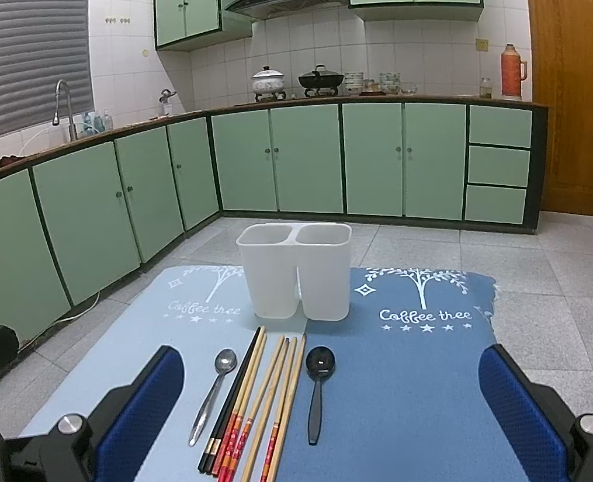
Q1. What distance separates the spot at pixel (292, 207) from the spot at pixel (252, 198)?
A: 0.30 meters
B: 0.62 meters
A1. A

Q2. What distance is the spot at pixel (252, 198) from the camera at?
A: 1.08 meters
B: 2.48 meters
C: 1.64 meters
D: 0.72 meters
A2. B

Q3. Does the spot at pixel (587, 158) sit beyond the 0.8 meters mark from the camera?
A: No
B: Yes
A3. B

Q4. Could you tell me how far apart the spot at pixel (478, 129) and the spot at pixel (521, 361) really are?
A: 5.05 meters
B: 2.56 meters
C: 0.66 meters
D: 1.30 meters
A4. D

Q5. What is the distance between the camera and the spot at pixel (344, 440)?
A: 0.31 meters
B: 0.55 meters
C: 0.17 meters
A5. A

